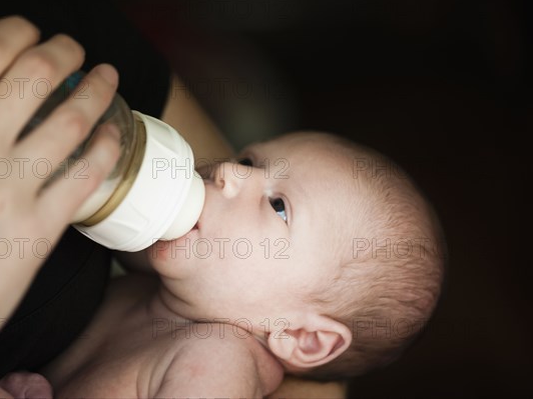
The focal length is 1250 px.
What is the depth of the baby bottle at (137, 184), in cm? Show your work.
Opposite edges: (47, 97), (185, 234)
Real span ≈ 8.5 cm
Apparent span = sqrt((185 - 47)^2 + (234 - 97)^2) = 194 px
Depth = focal length * real span / apparent span = 1250 * 8.5 / 194 = 54.8 cm
